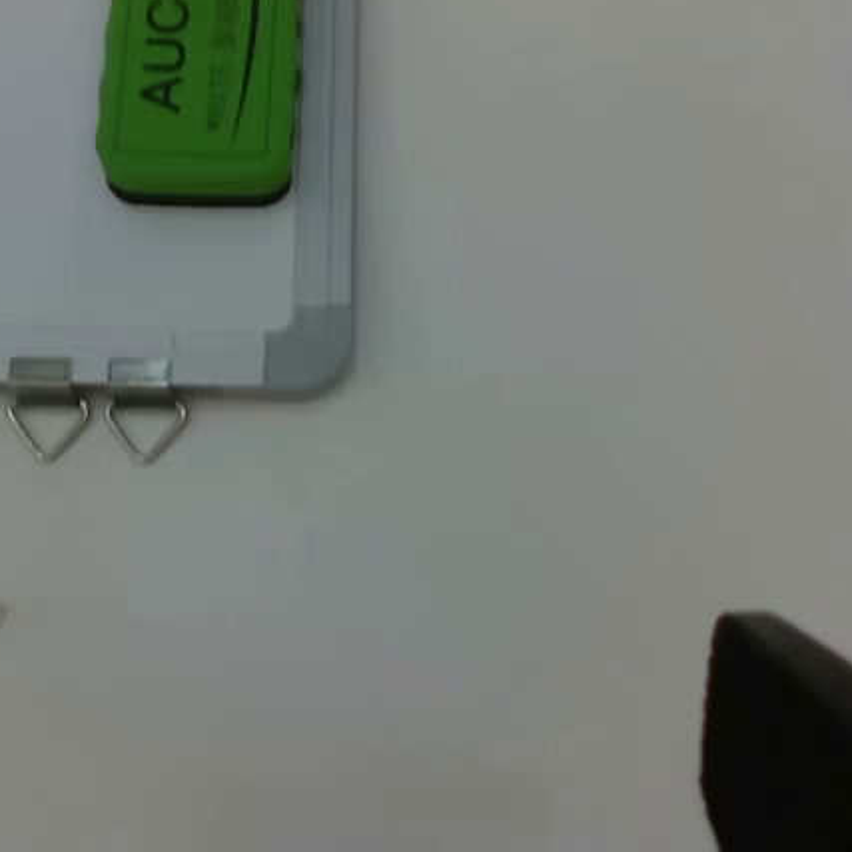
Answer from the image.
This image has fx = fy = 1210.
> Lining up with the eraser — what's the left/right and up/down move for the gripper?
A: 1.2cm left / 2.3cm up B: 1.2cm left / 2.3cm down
A: 1.2cm left / 2.3cm up
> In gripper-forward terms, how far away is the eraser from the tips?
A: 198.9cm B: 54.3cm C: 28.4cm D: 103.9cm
C: 28.4cm
